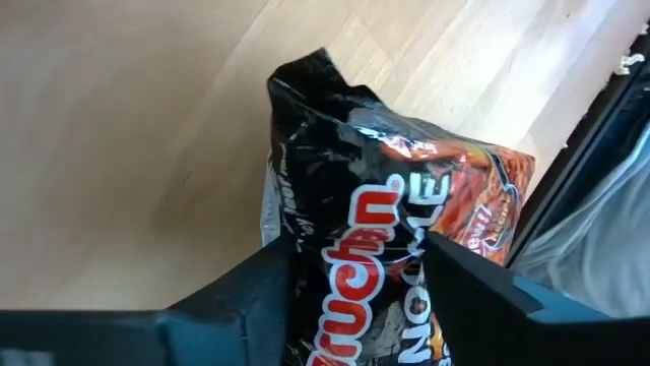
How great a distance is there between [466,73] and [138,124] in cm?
16.5

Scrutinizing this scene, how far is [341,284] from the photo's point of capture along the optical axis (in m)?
0.089

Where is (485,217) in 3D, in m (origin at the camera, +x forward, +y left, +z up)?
(0.113, -0.055, -0.010)

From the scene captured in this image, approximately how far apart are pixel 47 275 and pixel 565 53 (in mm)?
303

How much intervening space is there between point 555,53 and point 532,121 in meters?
0.044

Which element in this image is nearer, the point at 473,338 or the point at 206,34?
the point at 473,338

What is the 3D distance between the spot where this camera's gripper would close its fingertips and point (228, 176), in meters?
0.063

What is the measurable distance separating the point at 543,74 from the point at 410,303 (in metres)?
0.199

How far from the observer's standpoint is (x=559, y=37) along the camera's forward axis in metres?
0.209

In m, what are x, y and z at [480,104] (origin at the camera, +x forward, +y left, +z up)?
(0.195, -0.091, 0.049)

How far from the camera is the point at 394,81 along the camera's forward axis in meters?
0.163

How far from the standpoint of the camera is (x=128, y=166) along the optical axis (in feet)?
0.391

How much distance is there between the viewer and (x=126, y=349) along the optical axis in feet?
0.119

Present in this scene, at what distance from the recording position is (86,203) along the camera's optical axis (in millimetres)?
117

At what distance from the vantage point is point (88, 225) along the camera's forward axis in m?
0.119

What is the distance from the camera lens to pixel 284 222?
0.091m

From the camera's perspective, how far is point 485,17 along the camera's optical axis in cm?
17.8

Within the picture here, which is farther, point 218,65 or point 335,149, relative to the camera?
point 218,65

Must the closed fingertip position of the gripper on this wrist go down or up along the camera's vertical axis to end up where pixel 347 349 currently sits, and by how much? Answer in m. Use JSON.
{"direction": "down", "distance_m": 0.028}

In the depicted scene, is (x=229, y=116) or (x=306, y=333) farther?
(x=229, y=116)

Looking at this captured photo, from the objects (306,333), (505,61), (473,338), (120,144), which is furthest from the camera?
(505,61)

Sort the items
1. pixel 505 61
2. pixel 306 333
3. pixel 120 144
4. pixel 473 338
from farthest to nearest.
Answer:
pixel 505 61 → pixel 120 144 → pixel 306 333 → pixel 473 338

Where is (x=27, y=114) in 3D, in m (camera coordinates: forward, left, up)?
(0.102, 0.094, 0.023)

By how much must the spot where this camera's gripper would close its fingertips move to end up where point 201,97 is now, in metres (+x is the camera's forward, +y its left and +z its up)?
(0.014, 0.058, 0.053)

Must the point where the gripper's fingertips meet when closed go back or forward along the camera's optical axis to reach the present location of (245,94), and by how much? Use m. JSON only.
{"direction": "forward", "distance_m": 0.021}

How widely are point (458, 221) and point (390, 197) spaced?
0.031 m

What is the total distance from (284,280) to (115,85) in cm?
8.8
